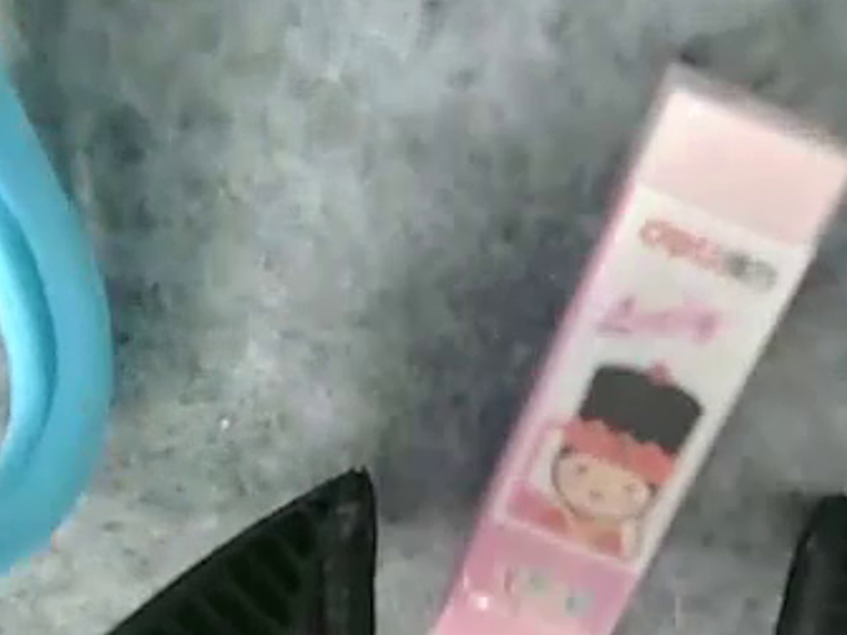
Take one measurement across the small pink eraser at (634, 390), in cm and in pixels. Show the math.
Actual size ≈ 1.7 cm
Edges: (547, 353), (718, 427)
Size in the image = √((718 - 547)² + (427 - 353)²) = 186 px
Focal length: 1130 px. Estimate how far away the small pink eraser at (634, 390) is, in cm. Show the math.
Depth = focal length × actual size / size in the image = 1130 × 1.7 / 186 = 10.3 cm
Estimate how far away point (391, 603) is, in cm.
13.2
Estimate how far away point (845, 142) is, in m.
0.106
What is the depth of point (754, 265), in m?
0.096
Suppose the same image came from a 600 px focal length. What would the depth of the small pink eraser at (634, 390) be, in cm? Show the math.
Depth = focal length × actual size / size in the image = 600 × 1.7 / 186 = 5.5 cm
